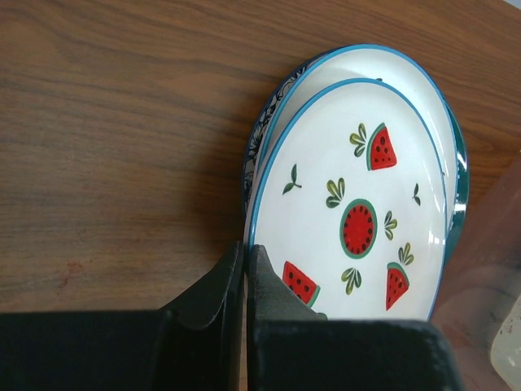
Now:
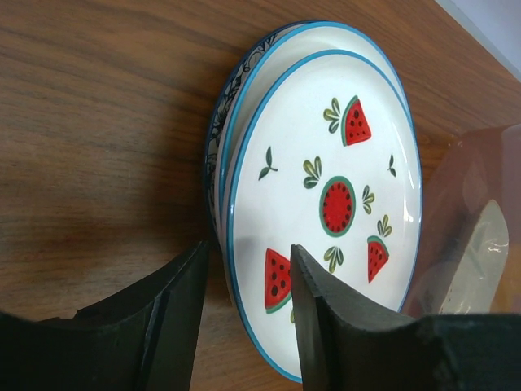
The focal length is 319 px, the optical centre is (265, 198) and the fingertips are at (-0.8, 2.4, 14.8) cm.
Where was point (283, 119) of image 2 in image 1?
[307, 141]
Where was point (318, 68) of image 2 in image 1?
[345, 95]
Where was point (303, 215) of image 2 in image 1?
[323, 233]
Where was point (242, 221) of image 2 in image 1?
[265, 232]
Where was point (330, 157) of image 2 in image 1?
[354, 180]
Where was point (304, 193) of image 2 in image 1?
[326, 212]
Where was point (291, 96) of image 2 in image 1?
[318, 119]
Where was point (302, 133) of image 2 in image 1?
[328, 151]
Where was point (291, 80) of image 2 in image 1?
[318, 105]
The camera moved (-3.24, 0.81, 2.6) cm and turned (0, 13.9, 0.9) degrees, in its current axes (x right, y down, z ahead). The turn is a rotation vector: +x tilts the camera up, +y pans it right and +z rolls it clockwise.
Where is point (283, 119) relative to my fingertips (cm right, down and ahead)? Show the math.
Match in image 1: (307, 141)
Lens distortion: small
Corrected for the turn = (307, 141) rotated by (0, -13.9, -0.9) degrees = (228, 141)
Shift in x = 228 - 283 = -55 px
Pixels from centre = 228 - 265 = -37 px
Depth = (focal length · move right - pixels from centre · move ahead) / shift = (319 · (-3.24) - (-37) · 2.6) / (-55) = (-1033.56 - (-96.2)) / (-55) = -937.36 / (-55) = 17.0 cm
Right of the camera = (x - centre x) · depth / focal length = (283 - 265) · 17.0 / 319 = 1.0 cm
Down from the camera = (y - centre y) · depth / focal length = (119 - 198) · 17.0 / 319 = -4.2 cm
Offset = (right, down, depth) - fingertips = (1.0, -4.2, 17.0) - (-0.8, 2.4, 14.8) = (1.8, -6.6, 2.2) cm
Between the fingers? no
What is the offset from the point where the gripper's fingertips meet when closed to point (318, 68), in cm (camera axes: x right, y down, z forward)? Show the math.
Match in image 1: (345, 95)
Lens distortion: small
Corrected for the turn = (345, 95) rotated by (0, -13.9, -0.9) degrees = (264, 97)
Shift in x = 264 - 318 = -54 px
Pixels from centre = 264 - 265 = -1 px
Depth = (focal length · move right - pixels from centre · move ahead) / shift = (319 · (-3.24) - (-1) · 2.6) / (-54) = (-1033.56 - (-2.6)) / (-54) = -1030.96 / (-54) = 19.1 cm
Right of the camera = (x - centre x) · depth / focal length = (318 - 265) · 19.1 / 319 = 3.2 cm
Down from the camera = (y - centre y) · depth / focal length = (68 - 198) · 19.1 / 319 = -7.8 cm
Offset = (right, down, depth) - fingertips = (3.2, -7.8, 19.1) - (-0.8, 2.4, 14.8) = (4.0, -10.2, 4.3) cm
Between the fingers? no
